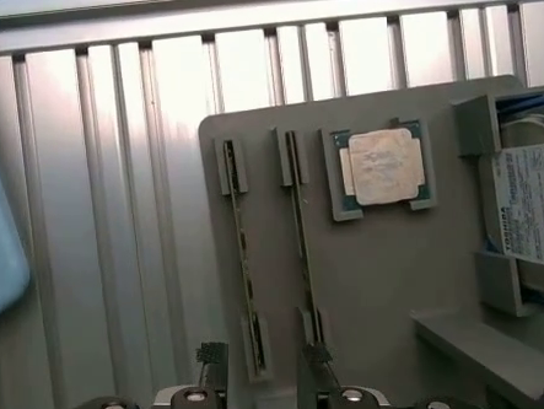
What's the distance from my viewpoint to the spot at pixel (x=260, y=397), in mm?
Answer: 303 mm
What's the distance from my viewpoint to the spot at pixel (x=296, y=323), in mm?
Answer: 303 mm
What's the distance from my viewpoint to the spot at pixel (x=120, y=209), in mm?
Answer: 296 mm
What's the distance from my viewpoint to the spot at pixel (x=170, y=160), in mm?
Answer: 299 mm
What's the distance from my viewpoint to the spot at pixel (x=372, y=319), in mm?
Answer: 308 mm
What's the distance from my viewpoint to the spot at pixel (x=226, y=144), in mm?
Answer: 274 mm
